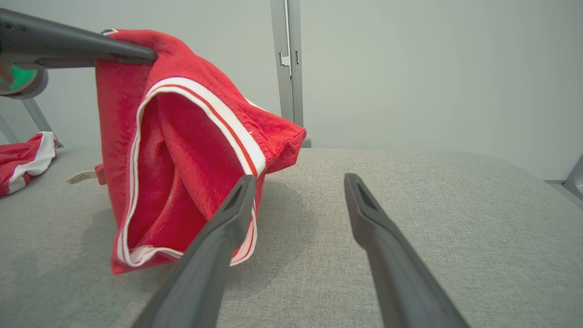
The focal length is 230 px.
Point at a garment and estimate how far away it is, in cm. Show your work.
Location: (191, 137)
Endpoints: (102, 151), (298, 151)
Span in the image = 298 - 102 = 196 px
Real span ≈ 14.3 cm
Depth = focal length × real span / span in the image = 230 × 14.3 / 196 = 16.8 cm
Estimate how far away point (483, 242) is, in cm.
21.9
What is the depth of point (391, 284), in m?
0.063
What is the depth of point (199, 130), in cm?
15.1
